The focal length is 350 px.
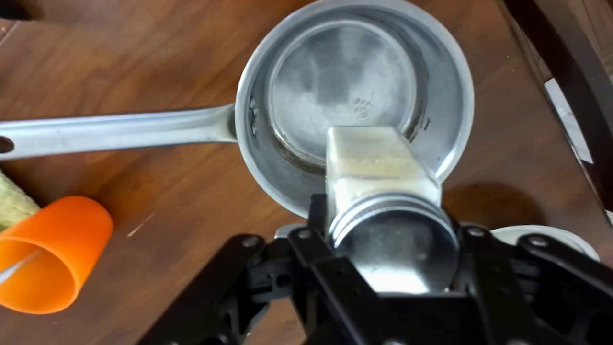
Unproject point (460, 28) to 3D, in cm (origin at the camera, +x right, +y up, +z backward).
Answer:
(12.3, 11.7, -28.3)

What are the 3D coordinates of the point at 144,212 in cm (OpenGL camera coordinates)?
(-16.2, -3.8, -34.9)

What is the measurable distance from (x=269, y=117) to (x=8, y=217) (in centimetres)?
26.0

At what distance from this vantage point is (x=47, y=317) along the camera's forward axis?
16.02 inches

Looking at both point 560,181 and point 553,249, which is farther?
point 560,181

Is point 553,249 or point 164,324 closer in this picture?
point 164,324

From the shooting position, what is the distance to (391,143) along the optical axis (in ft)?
0.618

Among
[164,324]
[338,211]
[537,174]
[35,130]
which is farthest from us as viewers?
[537,174]

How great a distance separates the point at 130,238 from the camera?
0.361 meters

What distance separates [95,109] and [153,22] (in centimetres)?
9.2

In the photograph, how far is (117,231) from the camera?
0.357m

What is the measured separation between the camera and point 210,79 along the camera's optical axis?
0.293 m

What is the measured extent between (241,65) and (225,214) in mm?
148

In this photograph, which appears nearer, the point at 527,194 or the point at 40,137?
the point at 40,137

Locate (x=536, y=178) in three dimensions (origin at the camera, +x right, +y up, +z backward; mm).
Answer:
(226, -4, -348)

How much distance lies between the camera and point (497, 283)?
0.299 feet

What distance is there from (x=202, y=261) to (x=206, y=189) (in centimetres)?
9.0

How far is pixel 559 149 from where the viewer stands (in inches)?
13.15

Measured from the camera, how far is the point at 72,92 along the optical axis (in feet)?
0.964

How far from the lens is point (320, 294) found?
0.095m

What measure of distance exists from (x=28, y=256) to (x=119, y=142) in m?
0.176

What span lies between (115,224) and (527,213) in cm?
42.1

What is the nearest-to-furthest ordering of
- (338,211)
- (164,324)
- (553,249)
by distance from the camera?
(164,324) < (553,249) < (338,211)
